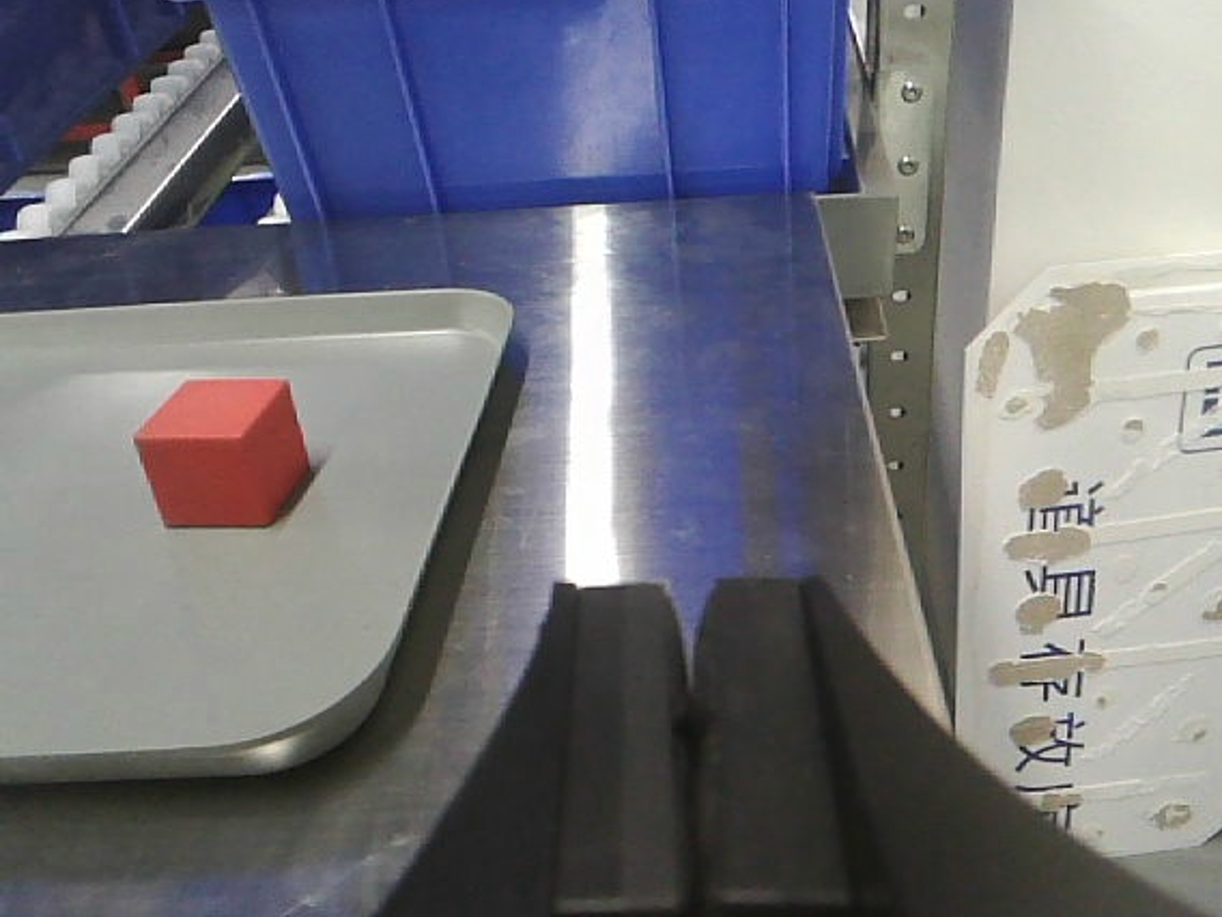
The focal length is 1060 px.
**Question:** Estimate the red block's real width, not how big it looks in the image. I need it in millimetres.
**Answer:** 53

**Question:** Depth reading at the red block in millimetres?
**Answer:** 334

